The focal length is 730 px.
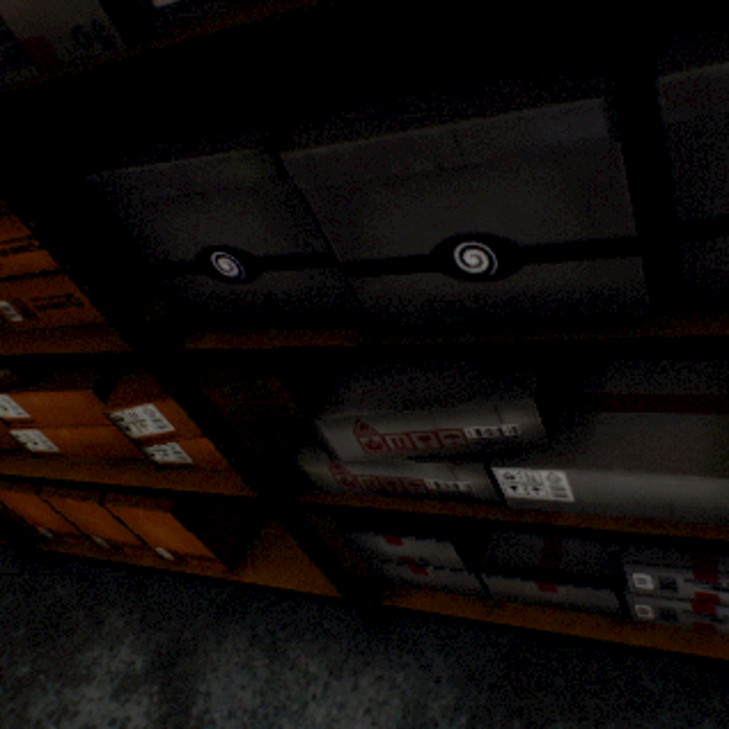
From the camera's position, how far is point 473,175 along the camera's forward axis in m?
0.75

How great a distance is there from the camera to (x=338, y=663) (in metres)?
1.74

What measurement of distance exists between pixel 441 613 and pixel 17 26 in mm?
1311

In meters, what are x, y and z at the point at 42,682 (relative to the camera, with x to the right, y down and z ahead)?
(-0.89, 0.89, 2.08)

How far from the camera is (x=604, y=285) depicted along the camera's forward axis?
0.79 m

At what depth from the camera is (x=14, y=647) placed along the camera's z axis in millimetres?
2220

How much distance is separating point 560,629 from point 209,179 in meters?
1.11

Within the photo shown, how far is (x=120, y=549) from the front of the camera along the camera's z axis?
213cm

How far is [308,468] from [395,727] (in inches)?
26.1

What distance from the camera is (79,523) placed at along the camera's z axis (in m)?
2.09

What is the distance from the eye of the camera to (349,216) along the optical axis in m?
0.86

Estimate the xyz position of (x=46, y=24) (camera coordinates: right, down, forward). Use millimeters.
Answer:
(-329, -355, 811)

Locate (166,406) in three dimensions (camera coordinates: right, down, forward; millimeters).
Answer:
(-374, 86, 1438)

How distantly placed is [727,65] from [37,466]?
174 centimetres

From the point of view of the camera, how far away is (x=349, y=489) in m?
1.37

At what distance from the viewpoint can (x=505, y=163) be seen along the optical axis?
73cm
